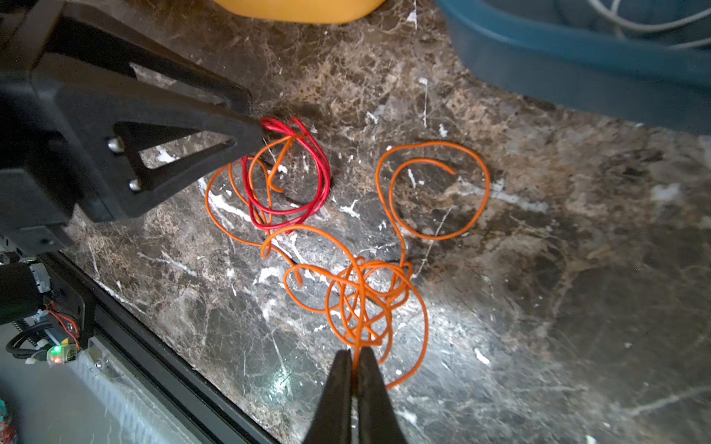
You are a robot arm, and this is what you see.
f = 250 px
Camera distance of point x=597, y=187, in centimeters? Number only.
11.0
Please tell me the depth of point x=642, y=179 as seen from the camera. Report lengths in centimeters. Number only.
10.4
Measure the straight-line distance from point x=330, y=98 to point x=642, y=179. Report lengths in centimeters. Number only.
15.3
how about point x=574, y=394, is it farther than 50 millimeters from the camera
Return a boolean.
true
